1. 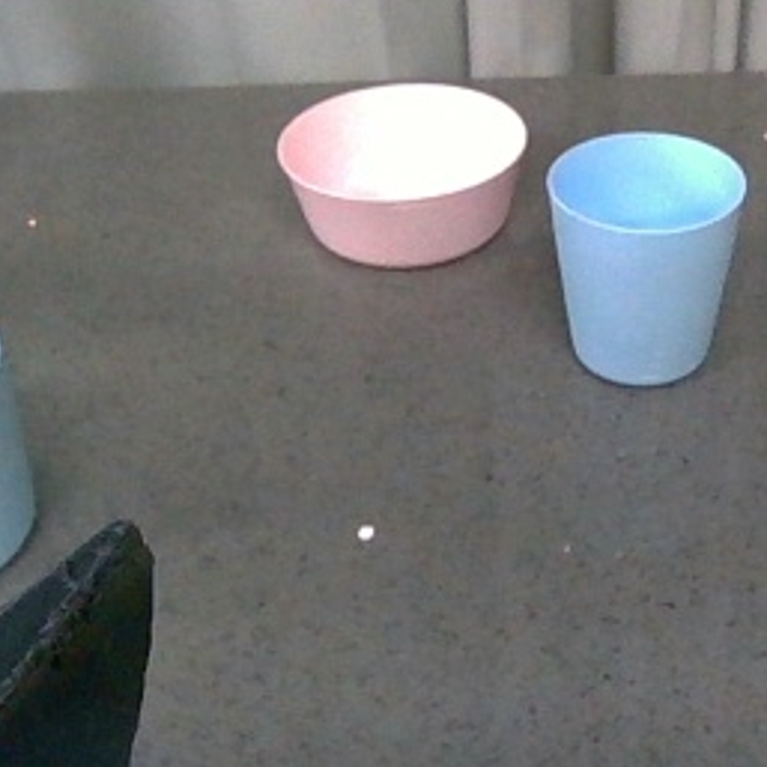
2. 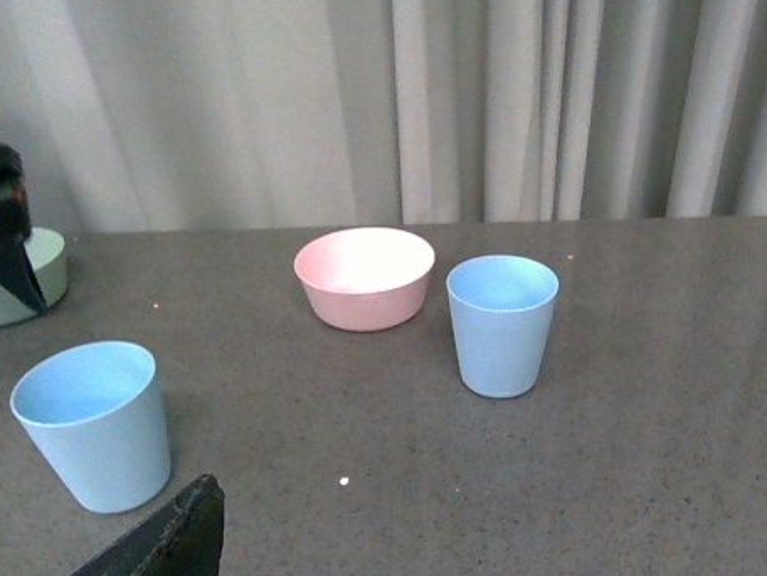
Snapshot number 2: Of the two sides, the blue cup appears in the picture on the right.
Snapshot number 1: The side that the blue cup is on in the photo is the right.
